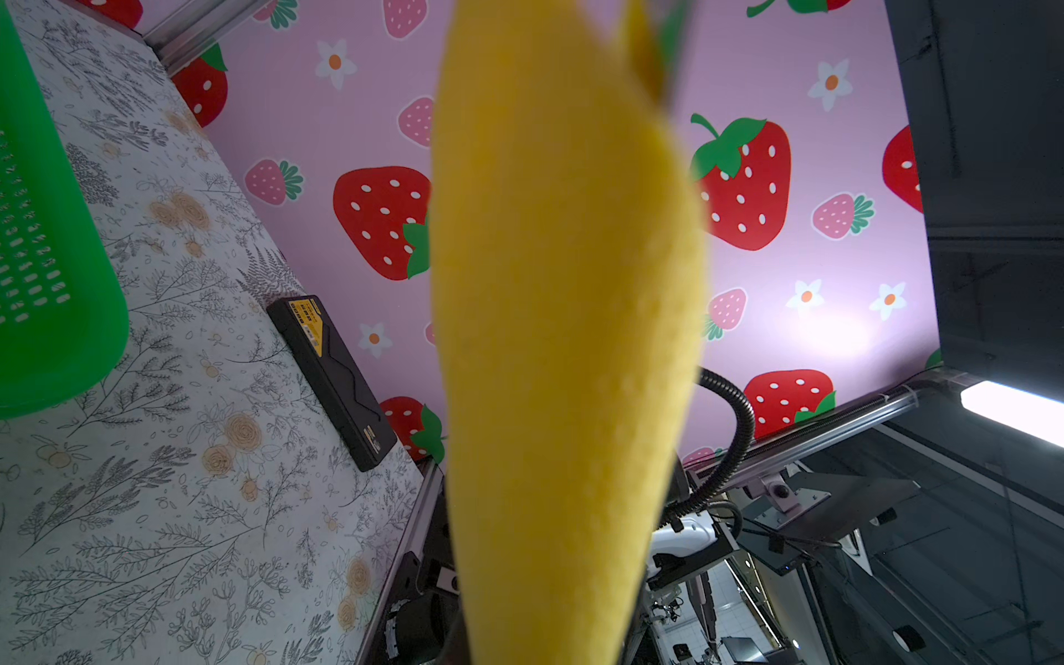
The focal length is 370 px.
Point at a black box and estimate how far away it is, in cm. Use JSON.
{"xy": [301, 320], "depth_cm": 50.3}
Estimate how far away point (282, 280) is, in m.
0.545
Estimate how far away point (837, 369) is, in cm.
67.0
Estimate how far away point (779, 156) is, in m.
0.571
